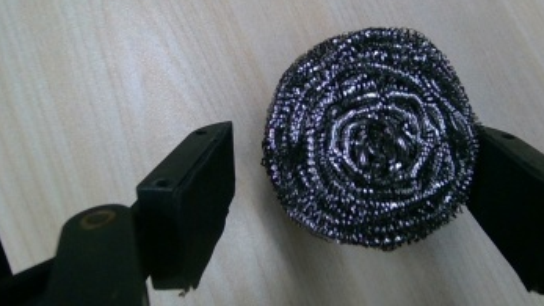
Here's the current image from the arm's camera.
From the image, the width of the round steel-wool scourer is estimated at five centimetres.
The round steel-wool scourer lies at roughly eight centimetres from the camera.
